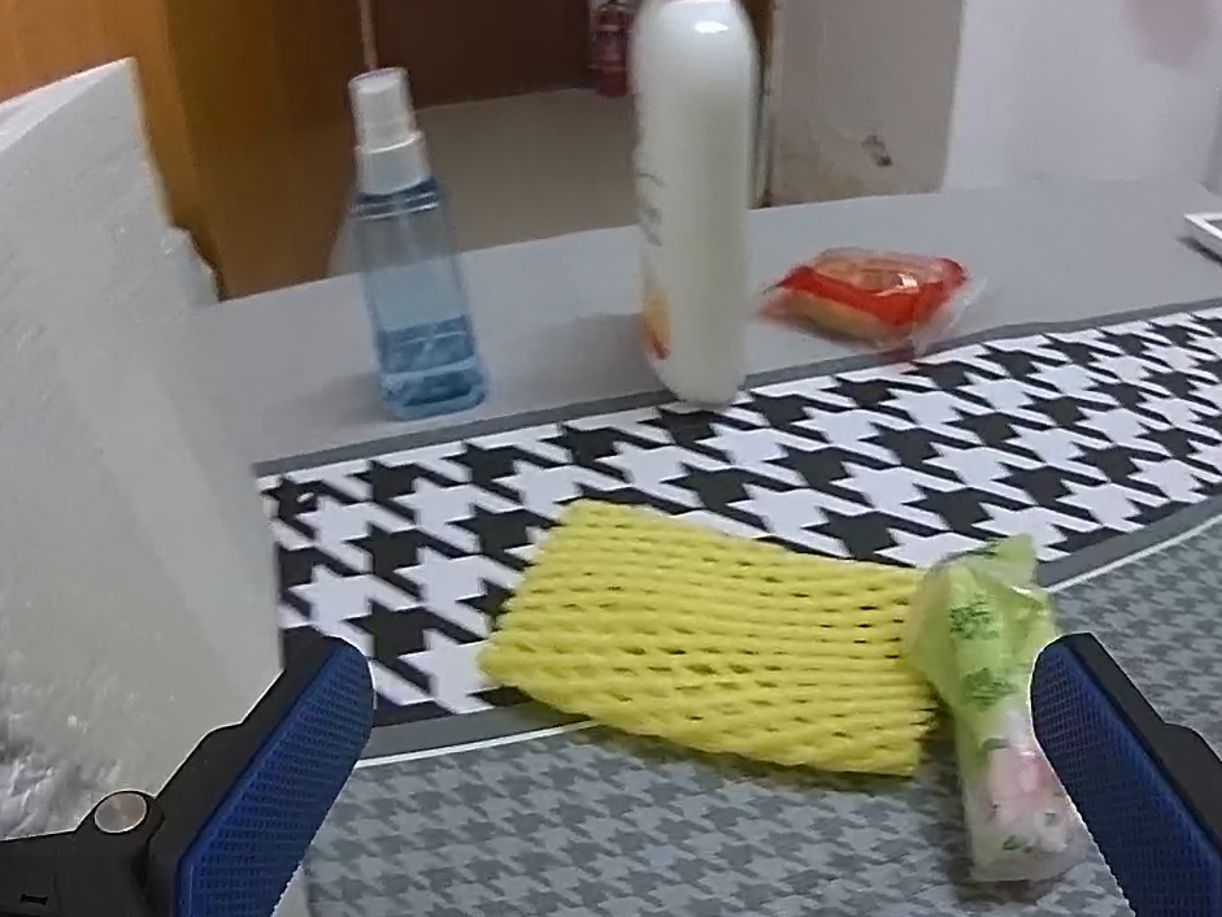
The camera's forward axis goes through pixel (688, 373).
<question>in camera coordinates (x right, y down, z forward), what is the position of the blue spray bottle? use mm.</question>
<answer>(-99, -47, 264)</answer>
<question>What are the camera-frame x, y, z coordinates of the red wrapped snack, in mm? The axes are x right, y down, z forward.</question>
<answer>(74, -45, 325)</answer>
